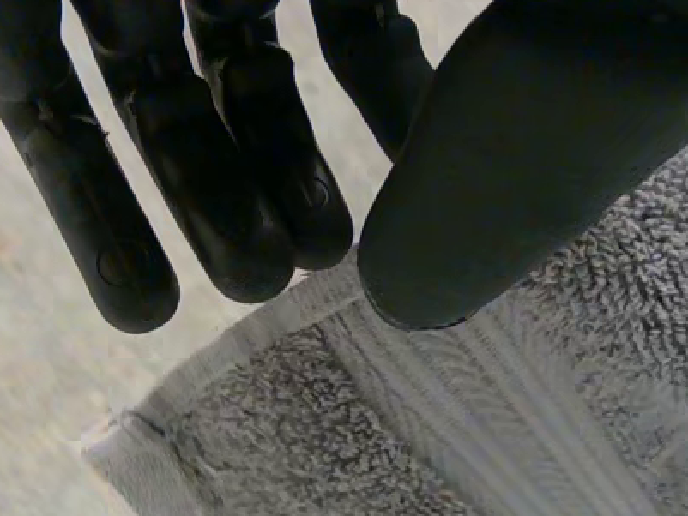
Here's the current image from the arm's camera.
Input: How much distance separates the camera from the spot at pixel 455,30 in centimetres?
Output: Roughly 81.5 centimeters.
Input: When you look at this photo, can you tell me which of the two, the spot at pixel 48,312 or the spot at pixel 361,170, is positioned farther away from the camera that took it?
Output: The spot at pixel 361,170.
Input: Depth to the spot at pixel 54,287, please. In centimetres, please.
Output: Roughly 65.1 centimeters.
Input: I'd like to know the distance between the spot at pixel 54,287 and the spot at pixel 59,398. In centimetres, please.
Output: Roughly 11.0 centimeters.
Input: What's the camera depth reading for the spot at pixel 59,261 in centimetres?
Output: Roughly 65.5 centimeters.
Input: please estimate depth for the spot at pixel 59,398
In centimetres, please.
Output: Roughly 64.6 centimeters.
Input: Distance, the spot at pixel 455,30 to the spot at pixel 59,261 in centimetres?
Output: Roughly 51.7 centimeters.
